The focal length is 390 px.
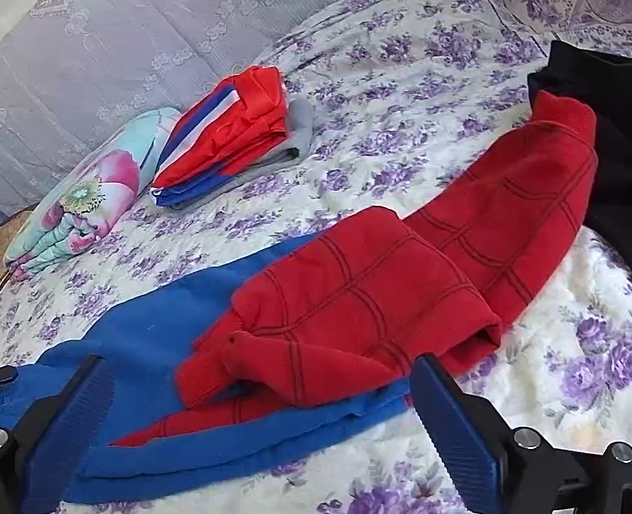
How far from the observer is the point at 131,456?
179mm

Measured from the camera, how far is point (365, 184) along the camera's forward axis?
0.37 metres

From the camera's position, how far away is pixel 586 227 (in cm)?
19.2

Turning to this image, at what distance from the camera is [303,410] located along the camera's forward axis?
0.585 feet

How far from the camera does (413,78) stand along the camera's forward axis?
521 mm

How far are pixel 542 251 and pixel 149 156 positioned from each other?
0.77 metres

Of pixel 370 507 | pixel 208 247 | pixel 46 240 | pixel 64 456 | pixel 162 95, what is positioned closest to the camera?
pixel 64 456

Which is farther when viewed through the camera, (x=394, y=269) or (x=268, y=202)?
(x=268, y=202)

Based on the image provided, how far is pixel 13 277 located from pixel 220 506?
93.4 centimetres

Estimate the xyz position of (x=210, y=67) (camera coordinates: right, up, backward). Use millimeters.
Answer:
(-236, 444, -811)

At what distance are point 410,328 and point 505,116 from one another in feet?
0.91

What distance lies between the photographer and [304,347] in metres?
0.19

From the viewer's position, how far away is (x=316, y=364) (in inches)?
7.09

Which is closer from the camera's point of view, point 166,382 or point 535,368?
point 535,368

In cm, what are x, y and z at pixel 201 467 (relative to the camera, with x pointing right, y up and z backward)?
(-5.6, -11.0, -17.4)

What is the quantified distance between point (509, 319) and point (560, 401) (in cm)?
5.2

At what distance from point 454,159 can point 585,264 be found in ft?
0.59

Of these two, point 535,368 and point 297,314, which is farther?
point 297,314

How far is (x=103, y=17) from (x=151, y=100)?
0.865 feet

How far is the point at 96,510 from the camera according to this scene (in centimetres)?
17.5

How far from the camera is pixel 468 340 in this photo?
0.17m

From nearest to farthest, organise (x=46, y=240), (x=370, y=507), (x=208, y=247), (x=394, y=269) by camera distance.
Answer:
1. (x=370, y=507)
2. (x=394, y=269)
3. (x=208, y=247)
4. (x=46, y=240)

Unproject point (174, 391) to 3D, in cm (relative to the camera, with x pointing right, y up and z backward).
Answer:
(-8.5, -8.4, -22.0)
